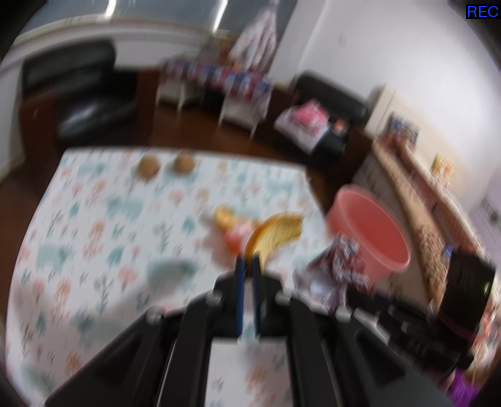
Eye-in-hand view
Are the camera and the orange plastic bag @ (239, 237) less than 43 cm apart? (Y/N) Y
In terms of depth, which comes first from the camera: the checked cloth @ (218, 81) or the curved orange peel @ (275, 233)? Pretty sure it's the curved orange peel.
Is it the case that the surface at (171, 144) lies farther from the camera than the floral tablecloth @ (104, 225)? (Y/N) Y
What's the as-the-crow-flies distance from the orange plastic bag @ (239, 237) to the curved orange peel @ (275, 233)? About 7.8 cm, straight-line.
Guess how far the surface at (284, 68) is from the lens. Estimated at 164.2 cm.
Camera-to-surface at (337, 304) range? Looks like 15.5 cm.
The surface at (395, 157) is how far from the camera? About 128.5 cm from the camera.
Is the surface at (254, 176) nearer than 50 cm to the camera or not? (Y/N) Y
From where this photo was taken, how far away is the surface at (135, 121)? 93.5 cm.
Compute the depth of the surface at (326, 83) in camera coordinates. About 155.0 cm from the camera.
